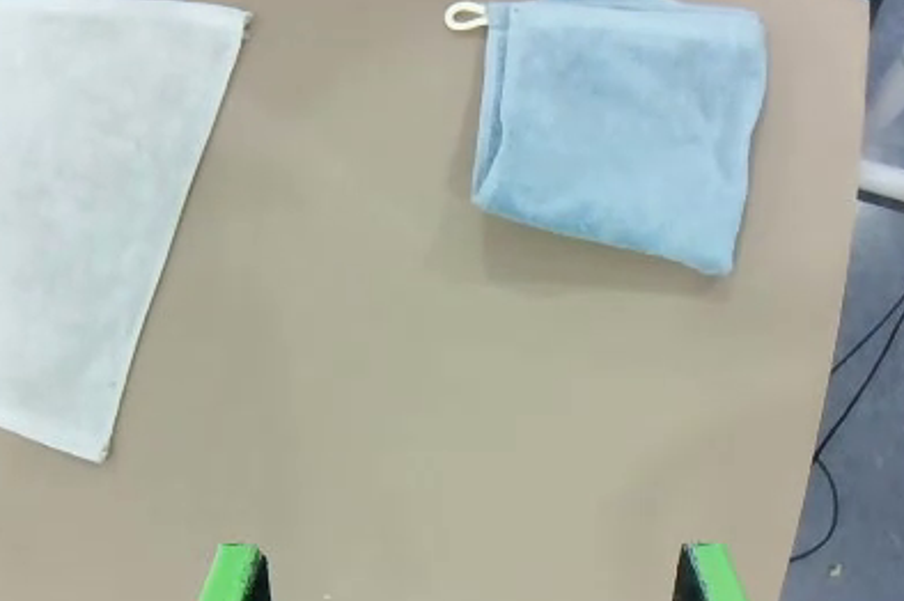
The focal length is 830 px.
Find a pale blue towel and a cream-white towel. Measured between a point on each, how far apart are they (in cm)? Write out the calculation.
Pale blue towel: at (620, 113), depth ≈ 49.9 cm
Cream-white towel: at (19, 207), depth ≈ 56.3 cm
Difference across the image ≈ 43.3 cm
Depth difference = 56.3 − 49.9 = 6.4 cm
Distance = √(difference across the image² + depth difference²) = √(43.3² + 6.4²) = 43.8 cm
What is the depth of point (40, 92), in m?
0.575
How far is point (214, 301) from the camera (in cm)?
53.5
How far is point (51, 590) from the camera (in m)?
0.524
